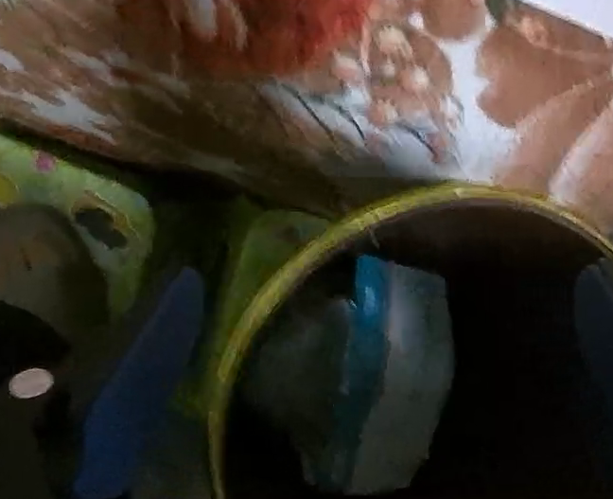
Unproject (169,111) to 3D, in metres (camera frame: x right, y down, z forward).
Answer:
(-0.075, -0.072, 0.302)

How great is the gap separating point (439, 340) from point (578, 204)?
178 millimetres

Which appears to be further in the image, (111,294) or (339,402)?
(111,294)

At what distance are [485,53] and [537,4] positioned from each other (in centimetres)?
3.3

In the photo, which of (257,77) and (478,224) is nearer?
(257,77)

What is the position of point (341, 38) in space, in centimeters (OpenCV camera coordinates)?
(1.2, -7.8, 20.6)

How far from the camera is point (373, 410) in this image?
0.39 metres

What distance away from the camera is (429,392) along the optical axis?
1.338 ft

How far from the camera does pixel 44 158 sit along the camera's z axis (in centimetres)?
46.8

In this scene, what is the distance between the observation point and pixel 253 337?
0.813 feet

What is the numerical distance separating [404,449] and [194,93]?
0.957ft

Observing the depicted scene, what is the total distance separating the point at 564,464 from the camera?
0.34m

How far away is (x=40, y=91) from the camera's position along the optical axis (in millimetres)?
359

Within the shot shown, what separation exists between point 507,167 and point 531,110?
30 mm

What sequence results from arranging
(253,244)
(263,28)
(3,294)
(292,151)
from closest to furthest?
(263,28)
(292,151)
(3,294)
(253,244)

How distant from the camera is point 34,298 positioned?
413 millimetres

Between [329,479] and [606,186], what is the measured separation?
10.74 inches

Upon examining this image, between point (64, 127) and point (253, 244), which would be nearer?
point (64, 127)

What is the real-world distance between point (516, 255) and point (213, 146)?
19.2 cm

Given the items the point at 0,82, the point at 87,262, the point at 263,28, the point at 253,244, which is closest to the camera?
the point at 263,28

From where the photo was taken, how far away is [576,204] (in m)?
0.26

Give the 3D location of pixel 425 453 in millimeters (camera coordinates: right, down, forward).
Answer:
(84, 158, 418)

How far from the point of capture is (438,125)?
227 millimetres
